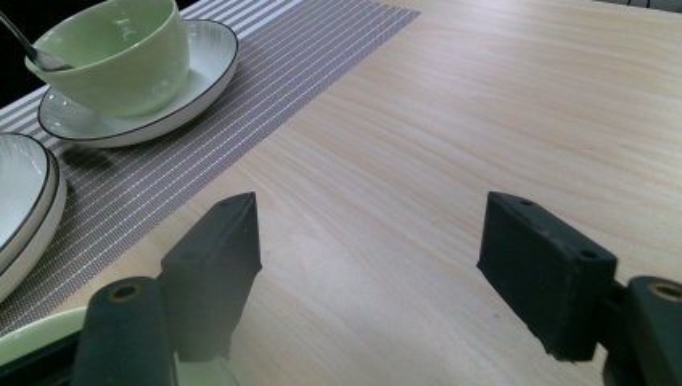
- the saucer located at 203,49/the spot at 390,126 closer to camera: spot at 390,126
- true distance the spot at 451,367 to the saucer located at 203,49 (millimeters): 360
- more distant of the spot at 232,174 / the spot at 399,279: spot at 232,174
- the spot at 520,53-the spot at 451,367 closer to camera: spot at 451,367
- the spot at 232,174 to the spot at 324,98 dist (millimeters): 100
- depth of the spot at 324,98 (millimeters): 296
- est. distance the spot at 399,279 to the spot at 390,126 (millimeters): 122
